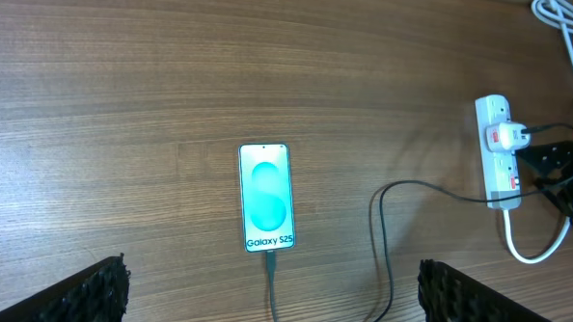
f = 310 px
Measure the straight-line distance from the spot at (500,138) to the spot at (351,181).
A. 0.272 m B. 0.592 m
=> A.
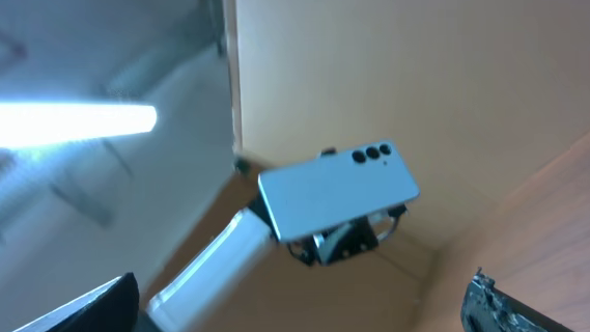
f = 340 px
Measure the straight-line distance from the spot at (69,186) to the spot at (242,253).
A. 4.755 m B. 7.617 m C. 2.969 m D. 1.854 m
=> C.
